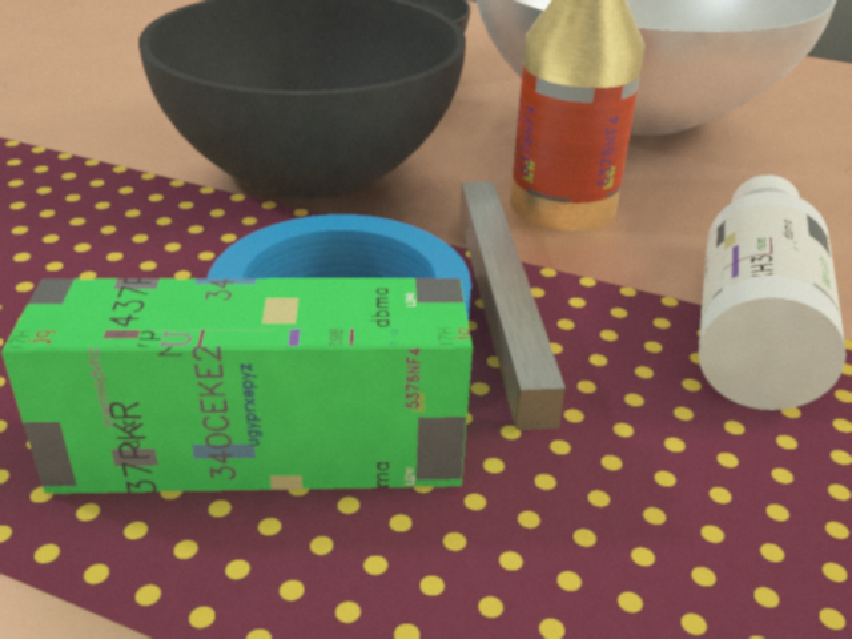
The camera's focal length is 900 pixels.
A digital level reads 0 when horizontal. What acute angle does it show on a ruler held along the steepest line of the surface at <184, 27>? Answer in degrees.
85
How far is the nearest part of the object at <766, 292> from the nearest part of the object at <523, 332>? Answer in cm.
5.3
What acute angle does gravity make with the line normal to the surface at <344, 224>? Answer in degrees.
2
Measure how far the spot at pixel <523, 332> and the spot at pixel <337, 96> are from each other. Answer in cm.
13.7
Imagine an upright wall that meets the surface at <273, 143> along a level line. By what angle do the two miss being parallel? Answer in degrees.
19
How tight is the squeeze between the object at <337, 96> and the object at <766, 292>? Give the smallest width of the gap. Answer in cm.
13.9
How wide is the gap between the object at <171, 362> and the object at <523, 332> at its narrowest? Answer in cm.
2.2
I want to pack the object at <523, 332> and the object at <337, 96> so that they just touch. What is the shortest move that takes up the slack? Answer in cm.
3.0
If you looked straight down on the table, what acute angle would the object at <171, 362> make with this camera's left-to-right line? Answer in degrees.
3
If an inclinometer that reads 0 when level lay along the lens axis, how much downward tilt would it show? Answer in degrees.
35
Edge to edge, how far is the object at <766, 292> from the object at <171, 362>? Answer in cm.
9.0
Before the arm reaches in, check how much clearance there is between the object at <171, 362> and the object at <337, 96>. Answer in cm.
12.8
